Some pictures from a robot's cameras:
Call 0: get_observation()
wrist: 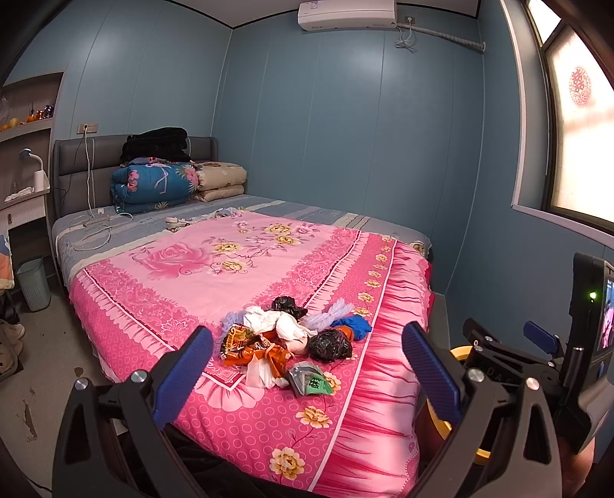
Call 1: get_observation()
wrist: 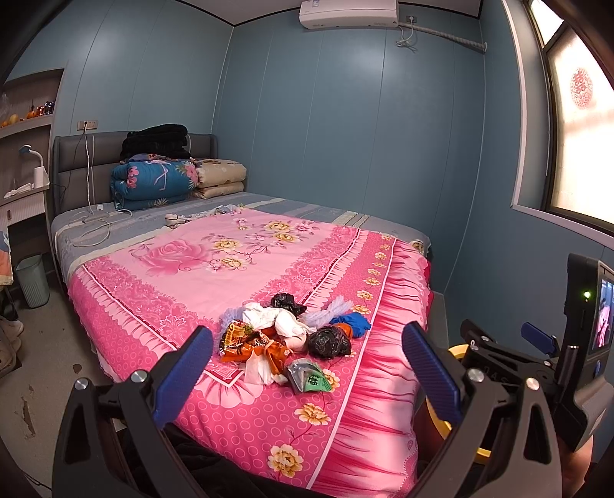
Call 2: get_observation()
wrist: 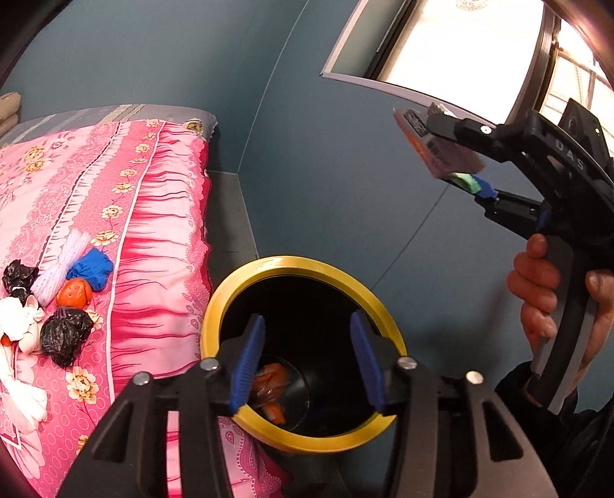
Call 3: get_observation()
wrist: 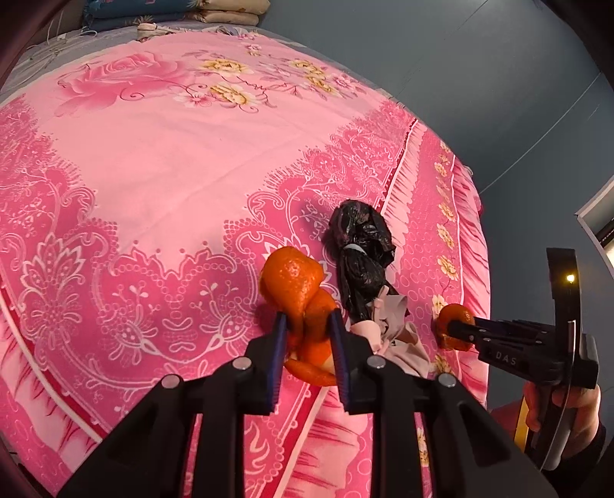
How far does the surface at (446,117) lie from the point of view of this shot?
111.3cm
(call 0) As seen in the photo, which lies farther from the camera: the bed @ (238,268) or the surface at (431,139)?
The surface at (431,139)
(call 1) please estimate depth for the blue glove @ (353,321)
51.3cm
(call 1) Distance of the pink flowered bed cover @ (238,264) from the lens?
78.3cm
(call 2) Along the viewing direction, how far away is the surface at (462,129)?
10.3cm
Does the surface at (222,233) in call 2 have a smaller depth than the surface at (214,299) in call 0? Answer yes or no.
No
